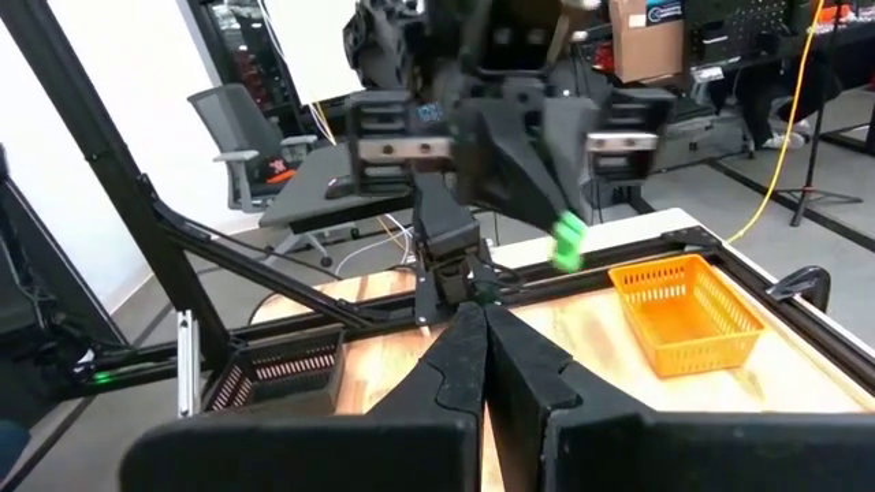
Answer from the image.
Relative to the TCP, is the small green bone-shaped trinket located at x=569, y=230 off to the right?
yes
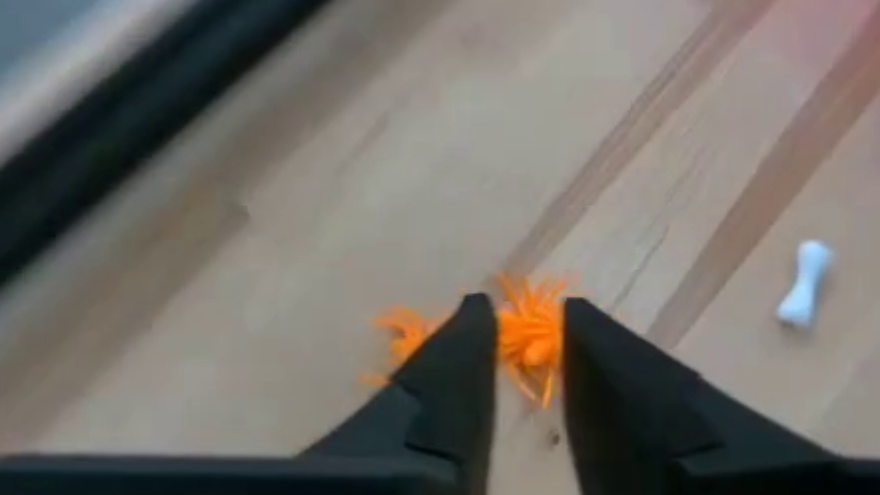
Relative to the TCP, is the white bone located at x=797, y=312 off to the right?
yes
